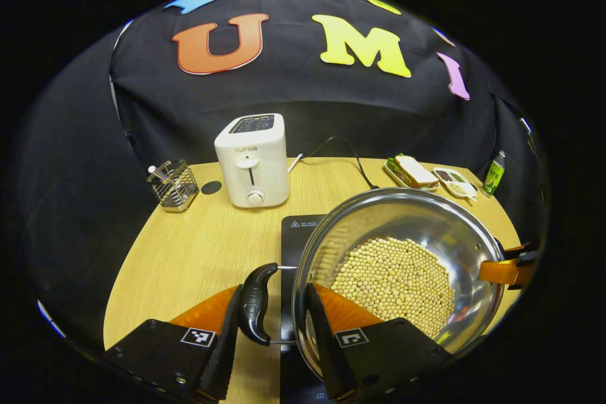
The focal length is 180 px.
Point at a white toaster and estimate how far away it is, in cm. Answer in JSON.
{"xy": [250, 141], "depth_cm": 25.8}
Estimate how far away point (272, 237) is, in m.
0.309
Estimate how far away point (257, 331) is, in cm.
9.7
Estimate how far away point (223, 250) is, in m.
0.290
